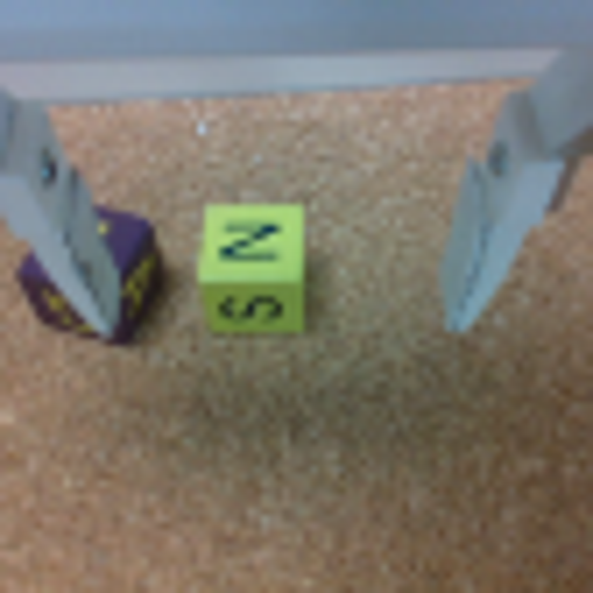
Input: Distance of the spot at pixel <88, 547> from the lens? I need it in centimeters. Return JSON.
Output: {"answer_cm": 22.6}
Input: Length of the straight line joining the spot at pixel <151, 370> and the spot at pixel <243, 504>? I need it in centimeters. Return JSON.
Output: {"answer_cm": 5.8}
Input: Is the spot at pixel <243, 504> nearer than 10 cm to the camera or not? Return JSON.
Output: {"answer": false}
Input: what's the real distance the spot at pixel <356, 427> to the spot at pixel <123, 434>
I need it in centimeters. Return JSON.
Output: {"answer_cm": 7.7}
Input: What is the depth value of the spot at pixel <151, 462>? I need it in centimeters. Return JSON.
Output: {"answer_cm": 24.0}
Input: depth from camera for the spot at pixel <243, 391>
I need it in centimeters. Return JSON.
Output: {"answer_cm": 25.2}
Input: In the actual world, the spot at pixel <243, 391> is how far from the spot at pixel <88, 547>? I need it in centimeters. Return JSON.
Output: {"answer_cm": 6.7}
